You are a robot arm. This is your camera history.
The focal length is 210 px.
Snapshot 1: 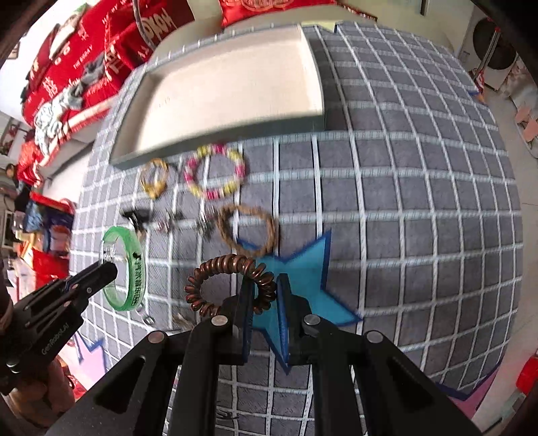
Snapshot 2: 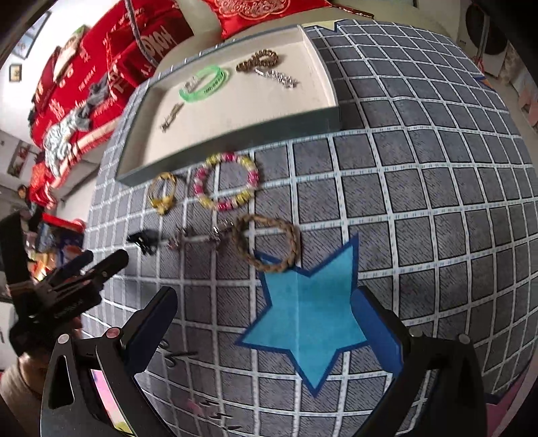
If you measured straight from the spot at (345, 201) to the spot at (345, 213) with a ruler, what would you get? 10 mm
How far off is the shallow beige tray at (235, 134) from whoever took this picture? 173 mm
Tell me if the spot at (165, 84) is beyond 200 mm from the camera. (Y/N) Y
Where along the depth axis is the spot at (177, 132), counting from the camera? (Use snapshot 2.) 245 mm
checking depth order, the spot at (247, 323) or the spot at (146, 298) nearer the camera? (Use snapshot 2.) the spot at (247, 323)
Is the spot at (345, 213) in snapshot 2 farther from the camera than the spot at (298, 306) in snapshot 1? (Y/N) Y
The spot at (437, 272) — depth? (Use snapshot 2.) 120 mm
